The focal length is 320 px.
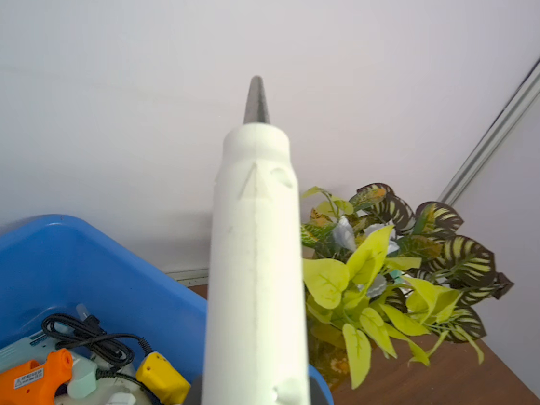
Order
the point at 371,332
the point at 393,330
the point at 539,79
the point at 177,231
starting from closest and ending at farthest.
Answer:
1. the point at 371,332
2. the point at 393,330
3. the point at 177,231
4. the point at 539,79

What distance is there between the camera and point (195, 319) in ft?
1.206

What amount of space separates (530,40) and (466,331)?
52.7 cm

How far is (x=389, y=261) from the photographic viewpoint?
0.366 metres

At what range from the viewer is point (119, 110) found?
0.349 meters

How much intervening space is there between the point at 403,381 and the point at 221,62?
0.535m

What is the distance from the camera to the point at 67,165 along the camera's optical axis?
358mm

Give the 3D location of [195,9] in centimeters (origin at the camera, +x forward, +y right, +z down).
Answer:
(32.4, -7.6, -18.4)

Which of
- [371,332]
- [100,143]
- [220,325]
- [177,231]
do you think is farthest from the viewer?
[177,231]

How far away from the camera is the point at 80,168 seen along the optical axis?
367 millimetres

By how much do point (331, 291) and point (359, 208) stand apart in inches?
7.08

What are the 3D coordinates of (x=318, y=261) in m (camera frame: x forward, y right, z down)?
(0.296, 0.043, 0.050)

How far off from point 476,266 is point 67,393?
451 millimetres

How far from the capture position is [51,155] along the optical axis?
1.126ft

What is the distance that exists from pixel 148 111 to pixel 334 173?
1.127ft

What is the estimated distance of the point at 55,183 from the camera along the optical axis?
364 mm

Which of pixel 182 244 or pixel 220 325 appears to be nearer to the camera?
pixel 220 325

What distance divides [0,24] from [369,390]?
2.017 feet

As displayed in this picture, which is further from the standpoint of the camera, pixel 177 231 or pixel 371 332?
pixel 177 231

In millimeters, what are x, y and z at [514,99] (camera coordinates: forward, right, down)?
(705, 500, -199)

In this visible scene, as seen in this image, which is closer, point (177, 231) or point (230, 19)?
point (230, 19)

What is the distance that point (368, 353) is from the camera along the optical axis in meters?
0.274

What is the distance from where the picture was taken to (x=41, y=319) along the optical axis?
15.52 inches
